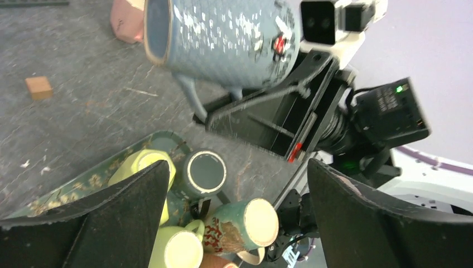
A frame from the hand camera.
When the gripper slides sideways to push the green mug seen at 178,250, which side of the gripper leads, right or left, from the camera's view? left
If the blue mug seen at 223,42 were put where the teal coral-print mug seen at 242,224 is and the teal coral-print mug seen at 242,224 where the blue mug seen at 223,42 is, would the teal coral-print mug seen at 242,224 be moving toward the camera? yes
